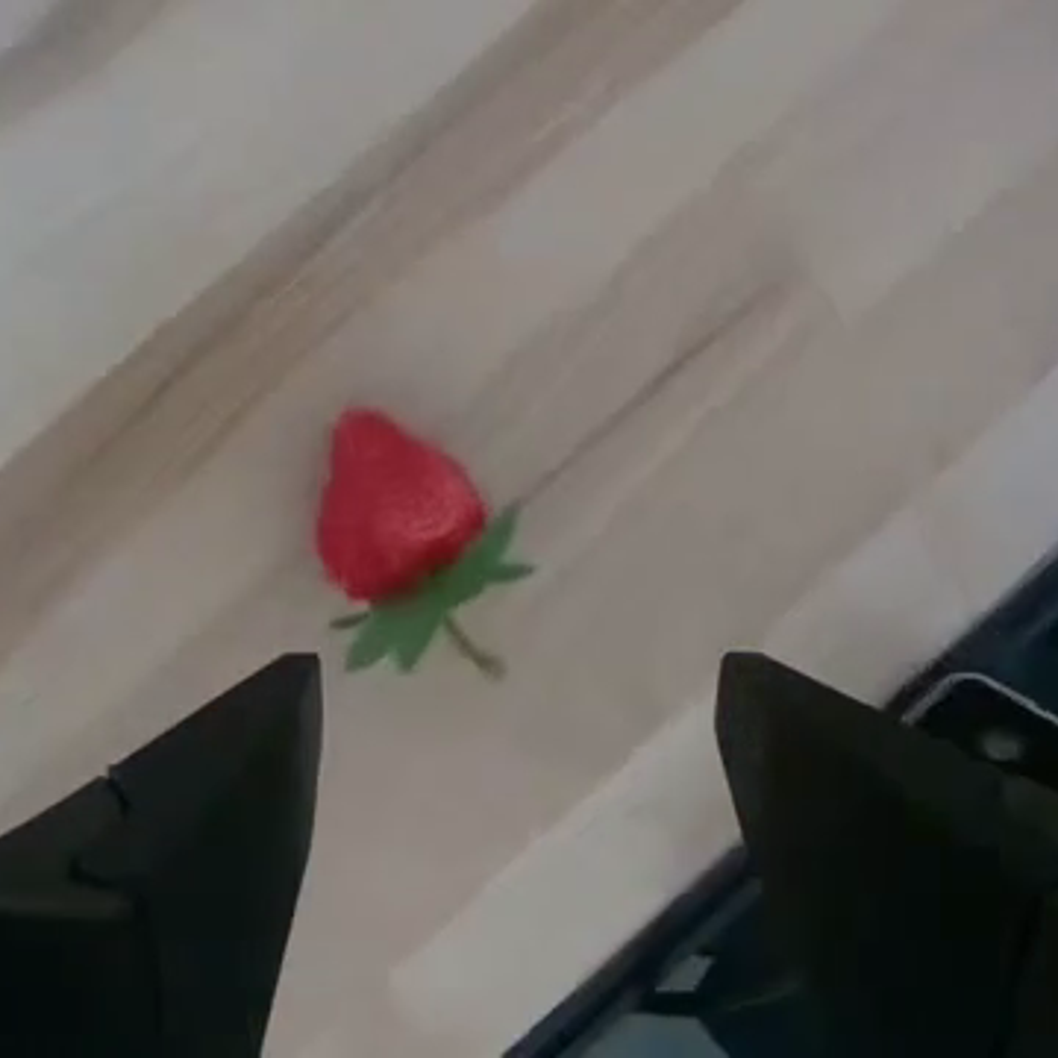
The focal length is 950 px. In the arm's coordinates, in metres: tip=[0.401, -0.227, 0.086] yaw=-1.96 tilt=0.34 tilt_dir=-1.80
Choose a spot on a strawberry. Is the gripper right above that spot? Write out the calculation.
Strawberry: pixel (395, 515)
Where the gripper would land: (388, 554)
Offset right in the image ≈ 0.002 m
Offset up in the image ≈ 0.006 m
Image right, in the arm's axes = (cos(yaw), sin(yaw)) = (cos(-1.96), sin(-1.96)) = (-0.379, -0.925)
Image up, in the arm's axes = (-sin(yaw), cos(yaw)) = (0.925, -0.379)
Move = offset right · image right + offset up · image up = 0.002 · (-0.379, -0.925) + 0.006 · (0.925, -0.379) = (0.005, -0.004) m
Goal = tip + move = (0.401, -0.227) + (0.005, -0.004) = (0.406, -0.231) m
Length of the move = √(0.005² + (-0.004)²) = 0.006 m
Lined up (within 0.02 m)? 0.006 < 0.02, so yes
